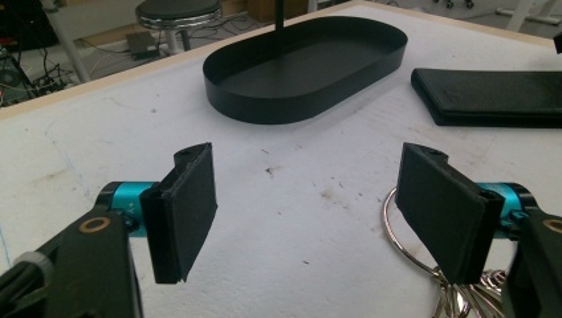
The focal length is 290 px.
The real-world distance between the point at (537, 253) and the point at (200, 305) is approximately 0.152 meters.
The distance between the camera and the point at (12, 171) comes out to 0.240 meters.
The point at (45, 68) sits 1.719 meters from the camera.
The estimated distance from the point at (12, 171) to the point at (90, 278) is 0.271 meters.
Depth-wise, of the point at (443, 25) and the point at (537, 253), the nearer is the point at (537, 253).
